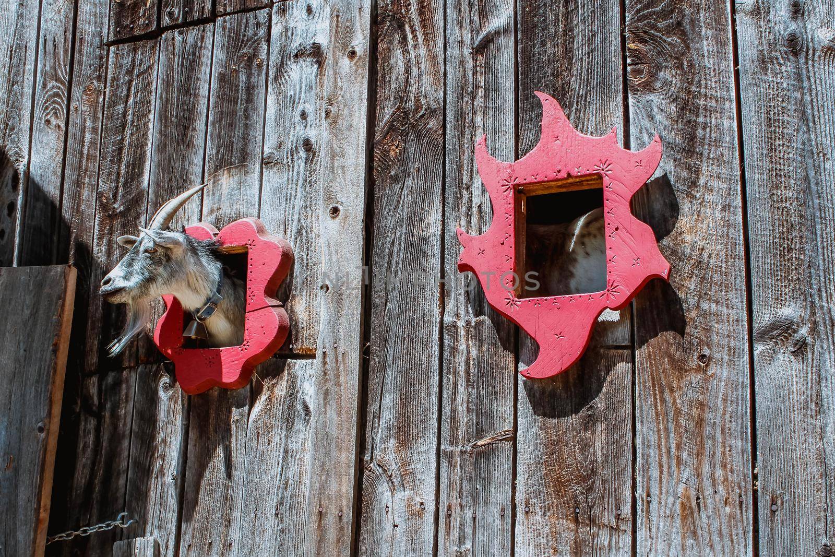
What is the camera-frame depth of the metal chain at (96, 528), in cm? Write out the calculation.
Opposite edges: (46, 544), (126, 517)
Real span across the line of sight ~ 36.3 cm
Span in the image = sqrt((126 - 46)**2 + (544 - 517)**2) = 84 px
Focal length ~ 780 px
Depth = focal length * real span / span in the image = 780 * 36.3 / 84 = 337.1 cm
